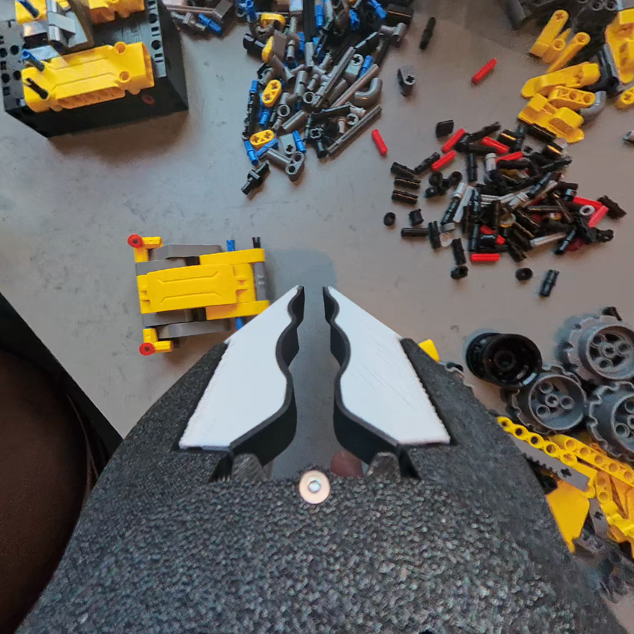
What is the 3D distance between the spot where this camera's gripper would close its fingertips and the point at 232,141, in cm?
12.0

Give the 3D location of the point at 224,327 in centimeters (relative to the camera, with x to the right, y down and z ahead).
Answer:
(-5.9, 0.6, 16.9)

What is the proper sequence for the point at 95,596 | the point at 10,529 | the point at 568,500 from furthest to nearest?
1. the point at 10,529
2. the point at 568,500
3. the point at 95,596

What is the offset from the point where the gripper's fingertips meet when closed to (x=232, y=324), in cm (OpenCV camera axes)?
(-5.5, 1.9, 2.2)

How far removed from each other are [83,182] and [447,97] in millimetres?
249

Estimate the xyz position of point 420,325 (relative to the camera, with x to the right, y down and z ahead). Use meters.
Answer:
(0.065, 0.005, 0.167)

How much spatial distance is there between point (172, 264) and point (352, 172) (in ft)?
0.417

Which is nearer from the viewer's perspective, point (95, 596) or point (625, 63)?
point (95, 596)

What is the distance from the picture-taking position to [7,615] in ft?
0.678

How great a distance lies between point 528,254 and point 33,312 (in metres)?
0.328

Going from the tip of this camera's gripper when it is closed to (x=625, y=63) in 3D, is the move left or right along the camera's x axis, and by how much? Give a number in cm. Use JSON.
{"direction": "right", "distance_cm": 18.3}

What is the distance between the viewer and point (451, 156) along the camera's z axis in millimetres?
163

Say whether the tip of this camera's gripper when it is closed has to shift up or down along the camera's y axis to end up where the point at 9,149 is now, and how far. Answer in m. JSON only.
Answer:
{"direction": "up", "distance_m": 0.105}

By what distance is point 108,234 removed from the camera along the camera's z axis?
182 mm

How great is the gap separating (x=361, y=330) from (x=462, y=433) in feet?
0.156

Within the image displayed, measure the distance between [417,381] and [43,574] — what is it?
365mm

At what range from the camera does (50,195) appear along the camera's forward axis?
18.5cm

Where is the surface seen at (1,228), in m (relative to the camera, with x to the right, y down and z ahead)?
(-0.221, -0.062, 0.187)

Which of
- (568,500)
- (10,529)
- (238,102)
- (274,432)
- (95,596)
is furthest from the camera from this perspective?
(10,529)

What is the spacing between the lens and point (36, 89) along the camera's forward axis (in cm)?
14.7

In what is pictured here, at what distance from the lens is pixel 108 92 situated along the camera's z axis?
152 mm

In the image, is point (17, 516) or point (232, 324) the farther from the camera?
point (17, 516)

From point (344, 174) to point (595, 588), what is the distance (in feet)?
0.909

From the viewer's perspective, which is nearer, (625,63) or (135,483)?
(135,483)

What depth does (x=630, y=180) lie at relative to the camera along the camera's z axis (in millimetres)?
160

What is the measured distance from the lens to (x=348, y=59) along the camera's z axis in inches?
6.46

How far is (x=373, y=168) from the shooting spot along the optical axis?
0.172 metres
